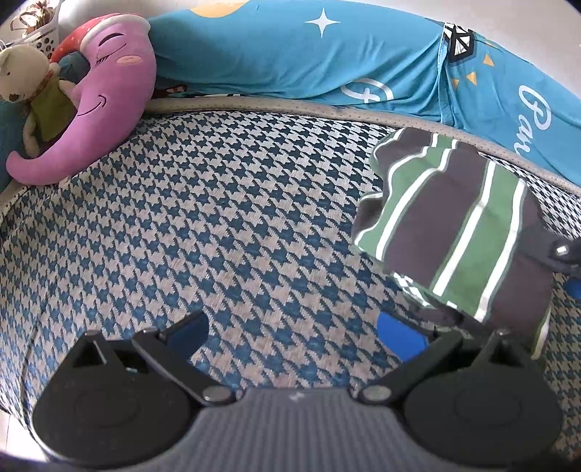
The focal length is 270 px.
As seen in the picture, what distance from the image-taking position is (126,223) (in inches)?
9.84

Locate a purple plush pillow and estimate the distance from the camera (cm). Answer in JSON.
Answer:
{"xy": [105, 101], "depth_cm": 25.1}

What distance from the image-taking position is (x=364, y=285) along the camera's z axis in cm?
21.5

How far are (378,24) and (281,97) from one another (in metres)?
0.190

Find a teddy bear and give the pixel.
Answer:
(25, 78)

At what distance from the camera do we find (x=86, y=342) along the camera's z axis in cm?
7.0

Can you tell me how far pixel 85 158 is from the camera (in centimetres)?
26.3

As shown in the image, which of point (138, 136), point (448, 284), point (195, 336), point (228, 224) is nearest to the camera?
point (195, 336)

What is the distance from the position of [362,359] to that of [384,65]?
370mm

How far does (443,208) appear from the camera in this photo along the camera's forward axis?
16.4 cm

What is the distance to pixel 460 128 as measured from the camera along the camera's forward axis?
32.7 centimetres

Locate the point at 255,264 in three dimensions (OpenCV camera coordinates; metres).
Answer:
(-0.035, 0.012, 0.226)

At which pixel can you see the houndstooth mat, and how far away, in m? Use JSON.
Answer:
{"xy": [203, 217], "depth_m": 0.252}

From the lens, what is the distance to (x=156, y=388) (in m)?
0.056

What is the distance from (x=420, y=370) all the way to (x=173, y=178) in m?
0.302

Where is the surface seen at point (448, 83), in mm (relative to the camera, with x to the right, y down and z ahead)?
(219, -242, 291)

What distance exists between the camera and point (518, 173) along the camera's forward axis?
0.967 ft

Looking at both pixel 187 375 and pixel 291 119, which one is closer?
pixel 187 375

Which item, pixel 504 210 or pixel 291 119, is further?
pixel 291 119

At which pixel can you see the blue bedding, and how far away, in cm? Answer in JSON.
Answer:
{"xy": [290, 54], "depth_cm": 32.3}

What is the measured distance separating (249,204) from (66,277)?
215 mm
